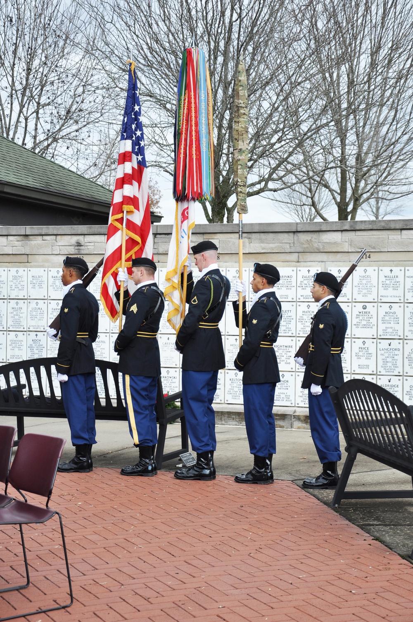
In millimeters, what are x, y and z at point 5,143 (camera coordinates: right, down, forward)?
(-4131, -3451, 14508)

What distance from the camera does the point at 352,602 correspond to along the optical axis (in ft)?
11.8

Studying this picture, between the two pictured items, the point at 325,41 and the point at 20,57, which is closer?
the point at 325,41

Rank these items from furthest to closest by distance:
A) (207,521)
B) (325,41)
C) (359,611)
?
1. (325,41)
2. (207,521)
3. (359,611)

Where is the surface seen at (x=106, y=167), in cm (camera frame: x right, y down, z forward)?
(-334, -482, 2362)

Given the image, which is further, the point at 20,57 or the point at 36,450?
the point at 20,57

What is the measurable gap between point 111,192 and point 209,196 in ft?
27.8

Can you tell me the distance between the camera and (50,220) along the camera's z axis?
12.5 metres

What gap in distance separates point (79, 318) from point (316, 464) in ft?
8.63

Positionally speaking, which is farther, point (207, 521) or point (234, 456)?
point (234, 456)

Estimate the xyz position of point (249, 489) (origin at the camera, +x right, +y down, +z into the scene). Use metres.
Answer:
(0.36, 1.49, 5.88)

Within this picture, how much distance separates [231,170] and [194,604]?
42.7 ft

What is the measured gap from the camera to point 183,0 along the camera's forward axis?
49.2 ft

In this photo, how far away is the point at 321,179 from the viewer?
1792cm

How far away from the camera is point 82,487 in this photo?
5.92m

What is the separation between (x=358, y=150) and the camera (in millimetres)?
16469

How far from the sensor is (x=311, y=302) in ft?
28.3

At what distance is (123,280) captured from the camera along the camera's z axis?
6.64 meters

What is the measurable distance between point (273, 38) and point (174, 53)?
2188mm

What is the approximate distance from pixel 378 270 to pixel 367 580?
16.3 ft

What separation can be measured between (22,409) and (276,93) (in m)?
10.8

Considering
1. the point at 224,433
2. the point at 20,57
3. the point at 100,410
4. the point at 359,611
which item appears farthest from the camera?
the point at 20,57

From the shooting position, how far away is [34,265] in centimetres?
978
